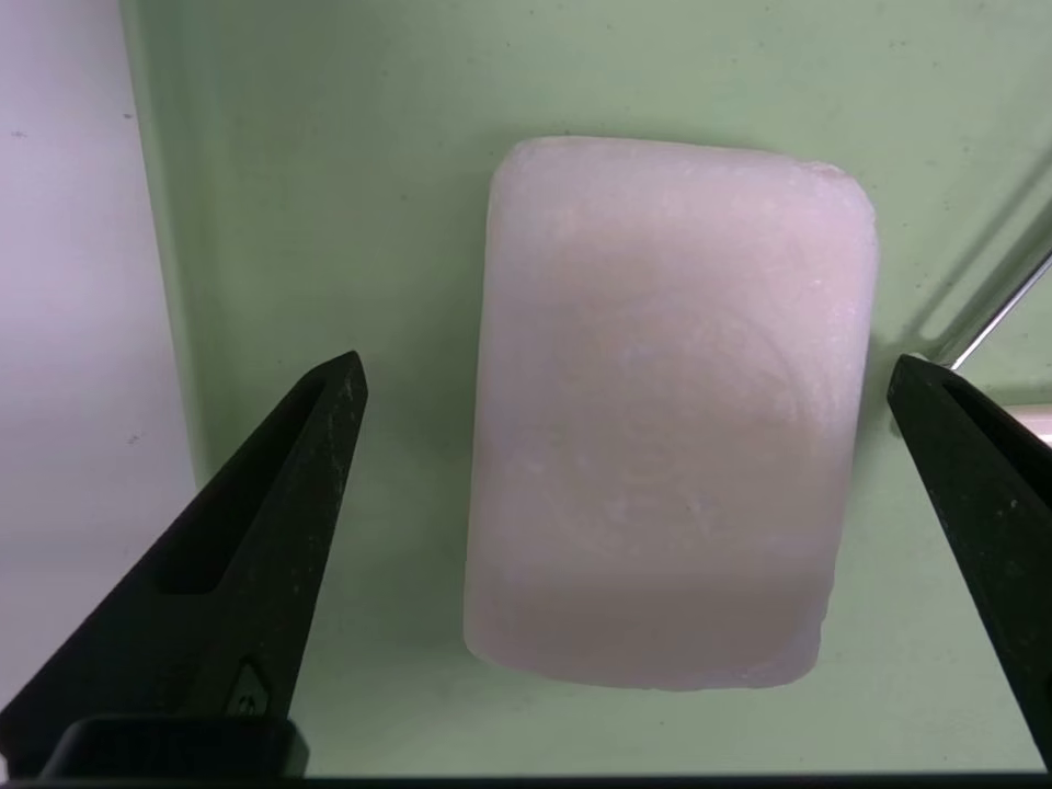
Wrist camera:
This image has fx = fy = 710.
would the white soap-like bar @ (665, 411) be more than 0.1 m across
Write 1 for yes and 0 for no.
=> 0
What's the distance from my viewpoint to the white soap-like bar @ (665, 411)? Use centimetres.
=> Looks like 11.0 cm.
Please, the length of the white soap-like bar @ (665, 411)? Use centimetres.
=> 8.7 cm or so.
